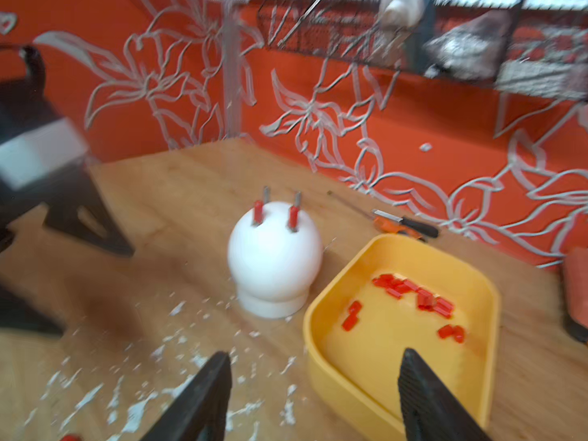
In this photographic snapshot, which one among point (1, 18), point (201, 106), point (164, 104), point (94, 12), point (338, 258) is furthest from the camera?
point (201, 106)

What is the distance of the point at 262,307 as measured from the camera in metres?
0.343

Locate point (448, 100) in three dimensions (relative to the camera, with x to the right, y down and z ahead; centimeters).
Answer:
(31.1, -22.4, 51.5)

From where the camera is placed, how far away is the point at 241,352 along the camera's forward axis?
310 millimetres

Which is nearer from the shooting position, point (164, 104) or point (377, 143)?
point (377, 143)

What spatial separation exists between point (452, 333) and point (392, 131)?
0.426 meters

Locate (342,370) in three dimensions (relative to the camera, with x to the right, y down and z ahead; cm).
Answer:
(5.4, 15.0, 29.7)

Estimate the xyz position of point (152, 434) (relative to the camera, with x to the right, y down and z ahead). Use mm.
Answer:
(-32, 45, 66)

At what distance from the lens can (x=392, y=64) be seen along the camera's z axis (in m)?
0.451

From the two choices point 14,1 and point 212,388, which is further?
point 14,1

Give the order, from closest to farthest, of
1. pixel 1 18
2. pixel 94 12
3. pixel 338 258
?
pixel 338 258
pixel 1 18
pixel 94 12

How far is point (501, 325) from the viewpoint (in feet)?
1.184

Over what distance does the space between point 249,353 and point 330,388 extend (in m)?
0.105

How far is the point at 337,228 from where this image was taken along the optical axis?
52.4 cm

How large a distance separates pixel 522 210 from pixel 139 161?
850 mm

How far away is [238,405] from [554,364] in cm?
37.4

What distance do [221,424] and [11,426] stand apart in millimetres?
278

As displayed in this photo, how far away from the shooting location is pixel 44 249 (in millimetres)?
418

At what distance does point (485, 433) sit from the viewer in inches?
2.32

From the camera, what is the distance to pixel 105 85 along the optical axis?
66.9cm

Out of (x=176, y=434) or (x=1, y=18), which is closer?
(x=176, y=434)

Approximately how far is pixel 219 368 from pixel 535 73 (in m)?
0.469

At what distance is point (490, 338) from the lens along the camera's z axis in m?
0.263
